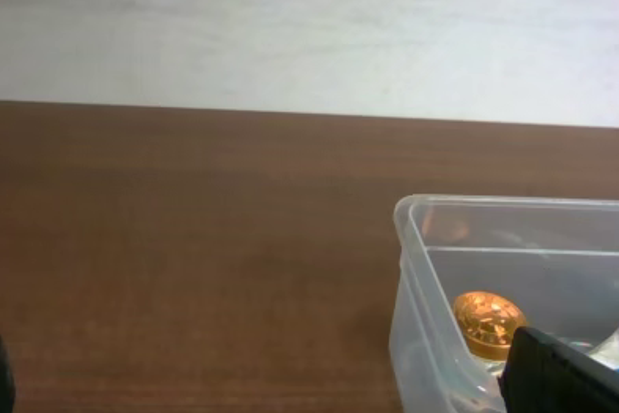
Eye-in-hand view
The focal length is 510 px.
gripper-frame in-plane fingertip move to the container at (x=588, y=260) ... Right 18.4 cm, down 9.6 cm.
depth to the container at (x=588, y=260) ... 28.7 cm.
